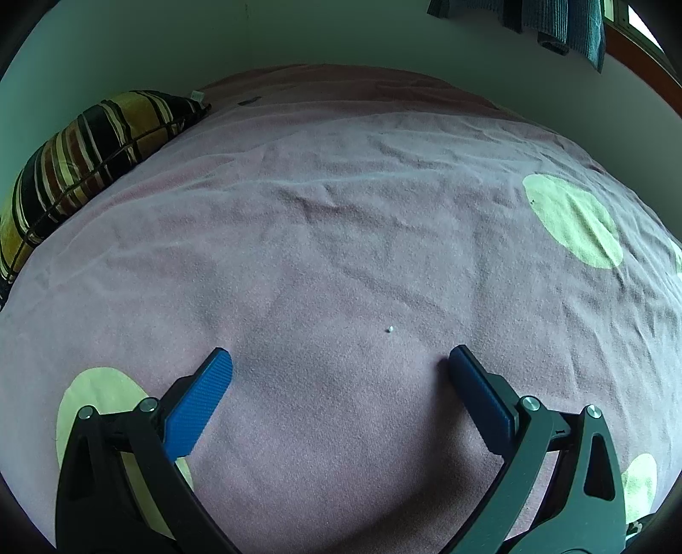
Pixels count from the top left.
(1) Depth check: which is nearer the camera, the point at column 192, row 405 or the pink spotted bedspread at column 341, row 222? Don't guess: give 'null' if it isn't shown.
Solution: the point at column 192, row 405
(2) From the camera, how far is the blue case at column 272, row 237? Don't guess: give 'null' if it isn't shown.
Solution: null
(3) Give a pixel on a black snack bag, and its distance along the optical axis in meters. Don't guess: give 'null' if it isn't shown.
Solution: null
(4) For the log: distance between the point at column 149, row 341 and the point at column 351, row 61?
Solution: 0.526 metres
